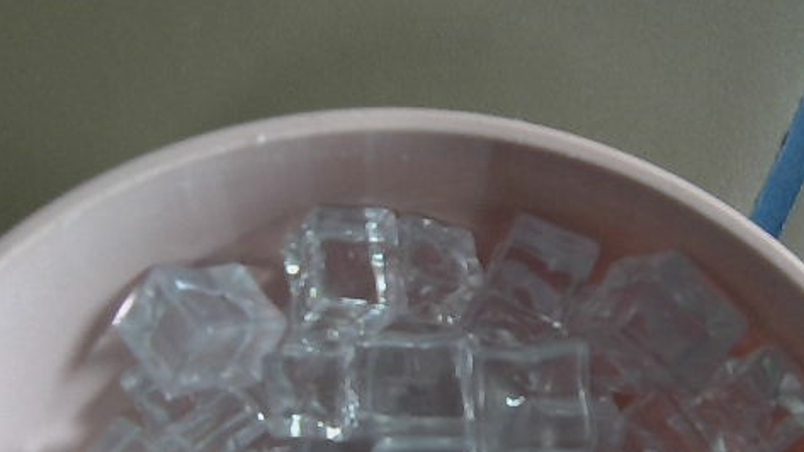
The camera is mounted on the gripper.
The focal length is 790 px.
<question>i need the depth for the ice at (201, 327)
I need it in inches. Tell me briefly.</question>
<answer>The ice at (201, 327) lies at roughly 6.4 in from the camera.</answer>
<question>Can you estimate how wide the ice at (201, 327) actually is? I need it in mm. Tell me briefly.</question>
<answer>Edge to edge, the ice at (201, 327) spans 29 mm.</answer>
